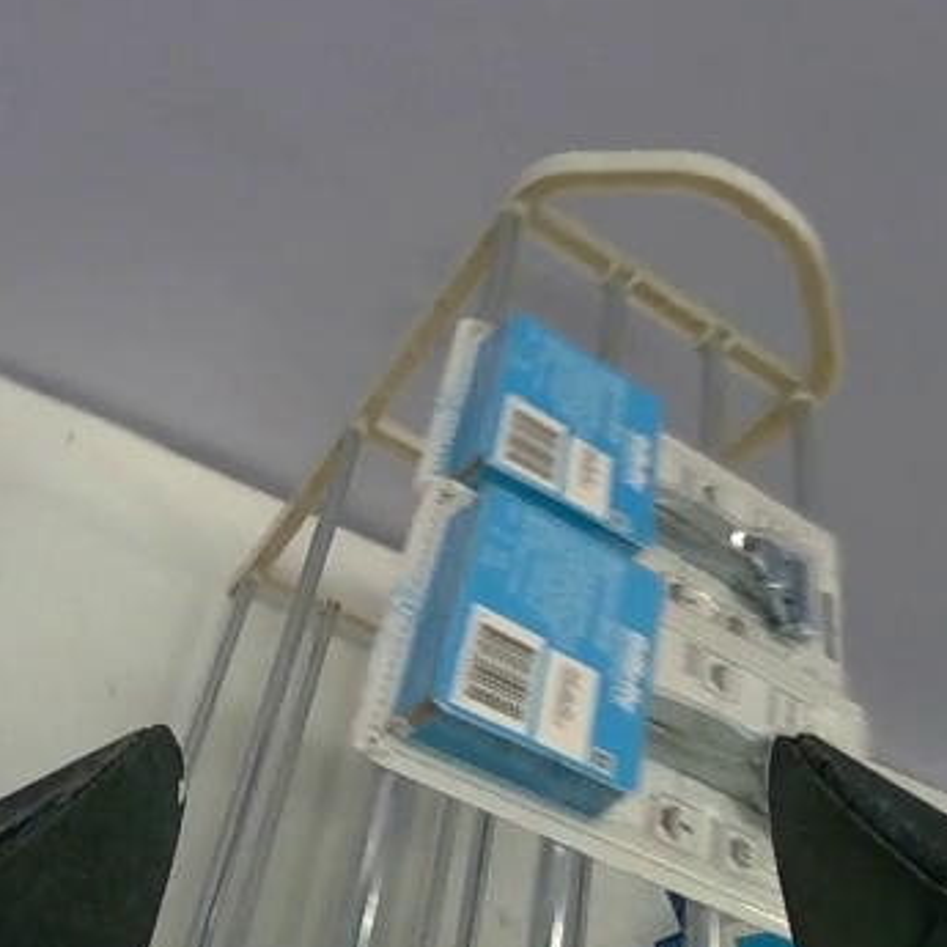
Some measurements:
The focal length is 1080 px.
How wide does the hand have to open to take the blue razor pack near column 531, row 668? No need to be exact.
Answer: About 7 centimeters, judging by the image.
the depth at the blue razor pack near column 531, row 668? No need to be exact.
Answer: The camera is 31 centimeters from the blue razor pack near column 531, row 668.
